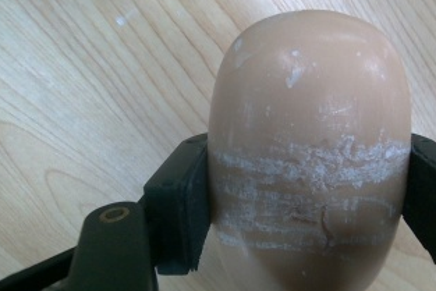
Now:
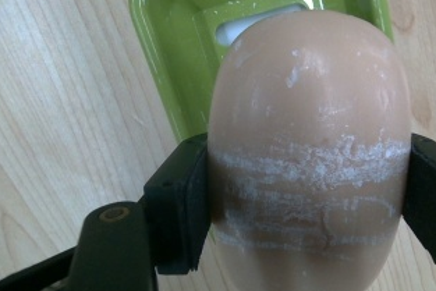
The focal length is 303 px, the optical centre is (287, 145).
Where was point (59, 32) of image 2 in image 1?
out of view
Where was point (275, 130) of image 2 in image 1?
moved
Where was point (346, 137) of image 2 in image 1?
moved
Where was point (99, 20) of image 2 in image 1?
out of view
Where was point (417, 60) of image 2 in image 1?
out of view
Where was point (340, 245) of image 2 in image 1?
moved
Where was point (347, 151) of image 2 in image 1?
moved
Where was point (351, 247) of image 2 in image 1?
moved
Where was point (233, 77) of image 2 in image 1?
moved
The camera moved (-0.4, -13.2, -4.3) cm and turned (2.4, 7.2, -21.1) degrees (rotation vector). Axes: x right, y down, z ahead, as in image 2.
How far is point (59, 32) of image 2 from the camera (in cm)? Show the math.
Match in image 1: out of view, so can't triangulate
Depth by eye ≈ 13.6 cm
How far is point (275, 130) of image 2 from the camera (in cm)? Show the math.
Match in image 1: it moved, so can't triangulate
Depth by eye ≈ 6.3 cm
